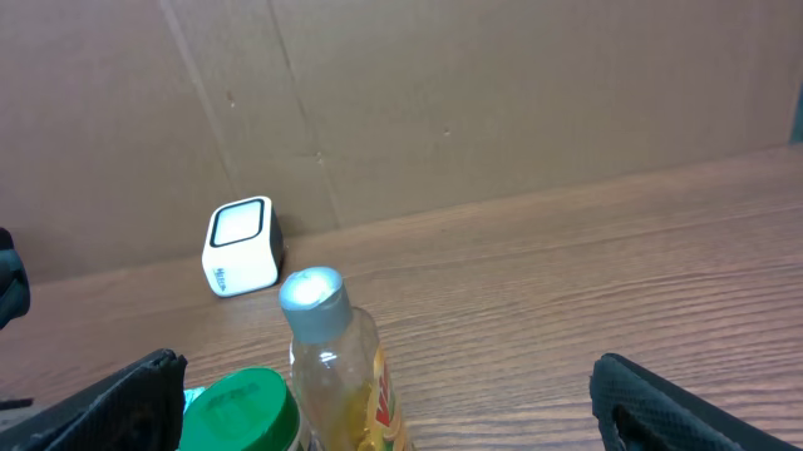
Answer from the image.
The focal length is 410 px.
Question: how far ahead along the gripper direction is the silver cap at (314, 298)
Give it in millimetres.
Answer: Approximately 80mm.

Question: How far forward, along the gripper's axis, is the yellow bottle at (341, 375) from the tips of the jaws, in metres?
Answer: Around 0.074m forward.

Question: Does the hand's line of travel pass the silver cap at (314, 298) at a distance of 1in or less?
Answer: Nope

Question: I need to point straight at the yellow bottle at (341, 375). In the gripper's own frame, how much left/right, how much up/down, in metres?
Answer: It's 0.027m to the left and 0.075m down in the gripper's frame.

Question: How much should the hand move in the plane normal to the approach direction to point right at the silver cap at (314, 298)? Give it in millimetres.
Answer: To line the gripper up with the silver cap at (314, 298) in its own frame, it should move 38mm to the left and 36mm down.

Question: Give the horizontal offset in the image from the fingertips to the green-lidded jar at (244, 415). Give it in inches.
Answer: Looks like 3.5in to the left.

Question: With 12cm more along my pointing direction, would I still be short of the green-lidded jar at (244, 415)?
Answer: Nope

